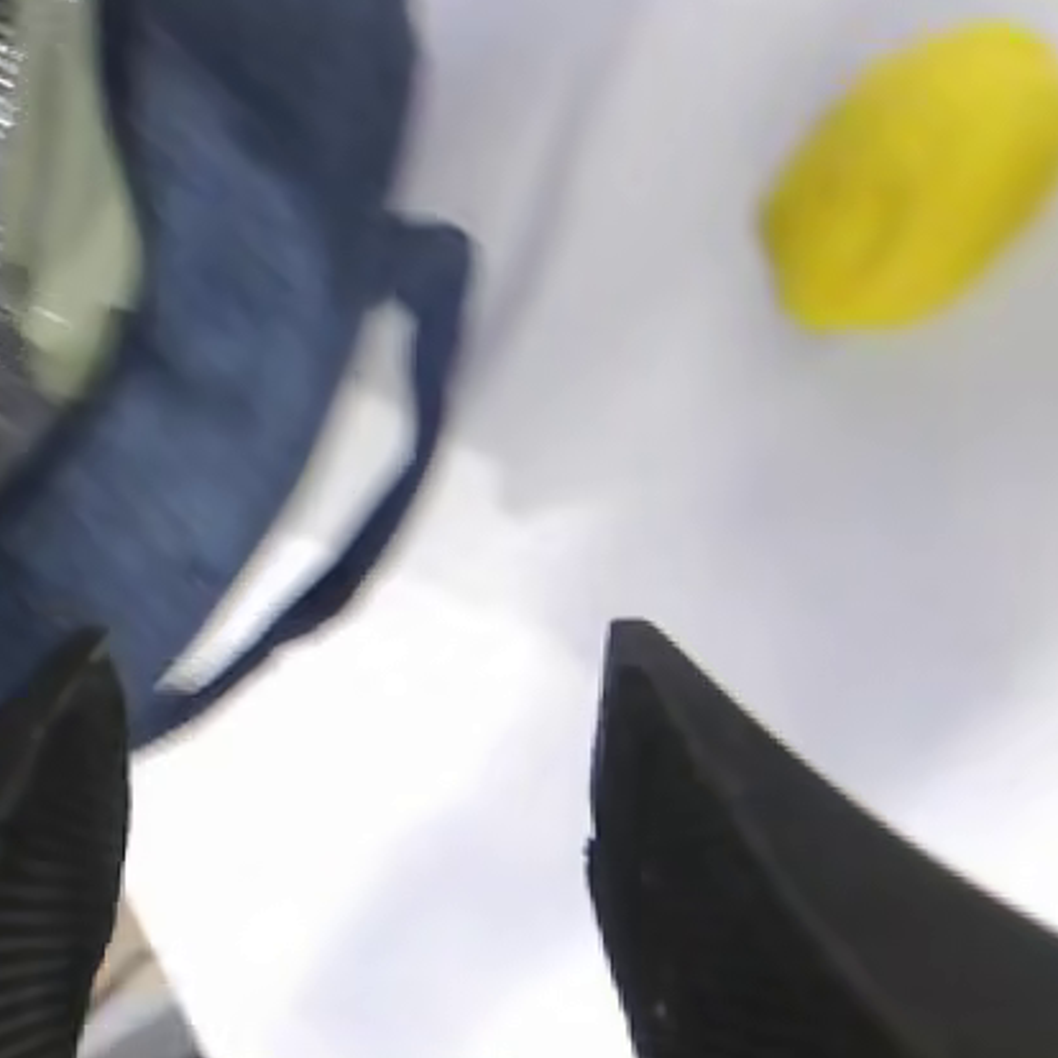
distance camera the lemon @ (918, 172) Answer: 10 inches
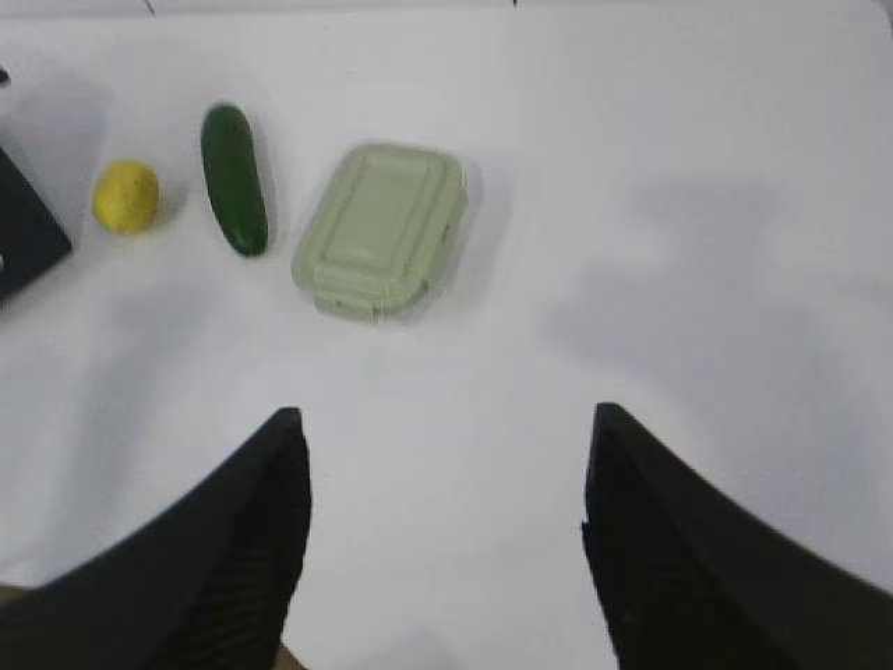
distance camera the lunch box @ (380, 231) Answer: 19 inches
